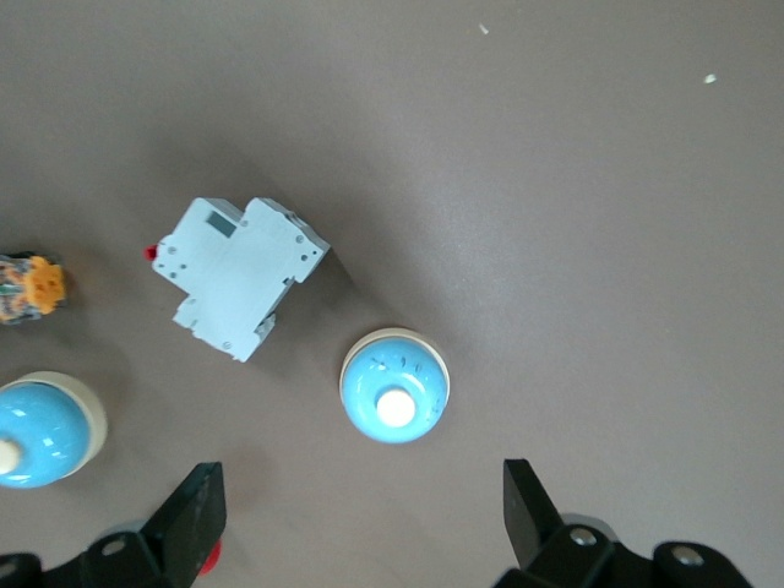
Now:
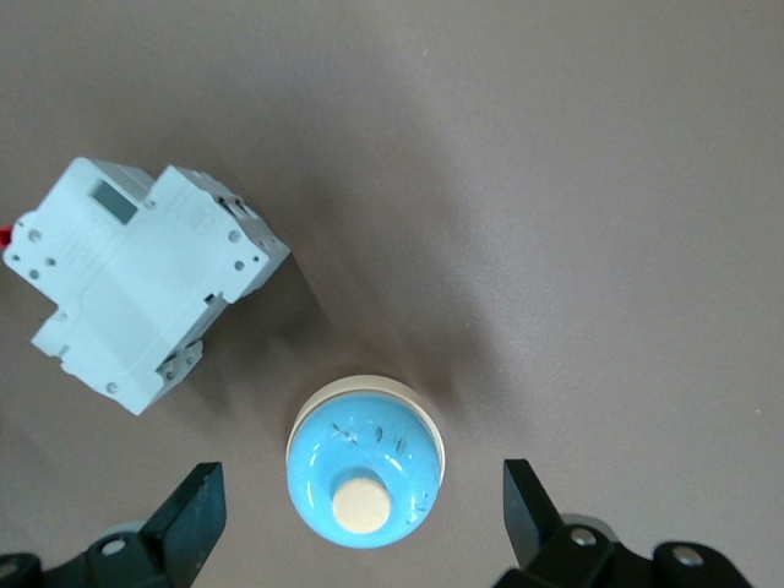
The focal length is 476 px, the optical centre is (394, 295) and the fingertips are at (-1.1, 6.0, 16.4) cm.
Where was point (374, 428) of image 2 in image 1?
[399, 358]
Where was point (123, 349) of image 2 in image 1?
[232, 319]
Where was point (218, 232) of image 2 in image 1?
[289, 237]
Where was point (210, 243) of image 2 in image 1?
[284, 245]
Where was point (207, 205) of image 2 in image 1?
[281, 220]
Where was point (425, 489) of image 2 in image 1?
[437, 396]
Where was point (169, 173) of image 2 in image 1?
[254, 201]
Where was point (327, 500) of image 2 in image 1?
[372, 408]
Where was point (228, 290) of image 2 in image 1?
[298, 274]
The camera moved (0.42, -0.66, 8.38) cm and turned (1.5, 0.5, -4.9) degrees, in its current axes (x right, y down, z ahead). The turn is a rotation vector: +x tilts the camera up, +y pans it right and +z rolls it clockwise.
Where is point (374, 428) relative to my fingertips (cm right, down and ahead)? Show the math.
In image 1: (399, 358)
Lens distortion: small
Without the rotation = (399, 358) rotated by (-1.5, -0.5, 4.9) degrees = (389, 371)
Parallax in y = 371 - 428 = -57 px
Pixels from centre = 371 - 295 = 76 px
Depth = (focal length * move down - pixels from centre * move ahead) / parallax = (476 * (-0.66) - 76 * 8.38) / (-57) = (-314.16 - 636.88) / (-57) = -951.04 / (-57) = 16.7 cm
Right of the camera = (x - centre x) * depth / focal length = (374 - 394) * 16.7 / 476 = -0.7 cm
Down from the camera = (y - centre y) * depth / focal length = (428 - 295) * 16.7 / 476 = 4.7 cm
From the fingertips = (right, down, depth) - fingertips = (-0.7, 4.7, 16.7) - (-1.1, 6.0, 16.4) = (0.4, -1.3, 0.3) cm
Between the fingers? maybe
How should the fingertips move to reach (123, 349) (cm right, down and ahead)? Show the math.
In image 1: (232, 319)
Lens distortion: small
Without the rotation = (232, 319) rotated by (-1.5, -0.5, 4.9) degrees = (225, 317)
Parallax in x = 225 - 123 = 102 px
Pixels from centre = 225 - 394 = -169 px
Depth = (focal length * move right - pixels from centre * move ahead) / parallax = (476 * 0.42 - (-169) * 8.38) / 102 = (199.92 - (-1416.22)) / 102 = 1616.14 / 102 = 15.8 cm
Right of the camera = (x - centre x) * depth / focal length = (123 - 394) * 15.8 / 476 = -9.0 cm
Down from the camera = (y - centre y) * depth / focal length = (349 - 295) * 15.8 / 476 = 1.8 cm
From the fingertips = (right, down, depth) - fingertips = (-9.0, 1.8, 15.8) - (-1.1, 6.0, 16.4) = (-7.9, -4.2, -0.6) cm
Between the fingers? no
